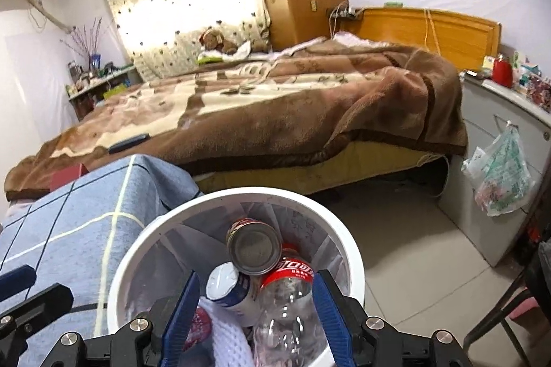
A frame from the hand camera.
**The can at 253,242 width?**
5.0 cm

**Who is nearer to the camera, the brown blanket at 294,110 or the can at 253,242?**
the can

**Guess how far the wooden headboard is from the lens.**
110.4 cm

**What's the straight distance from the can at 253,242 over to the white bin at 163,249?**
11.8 cm

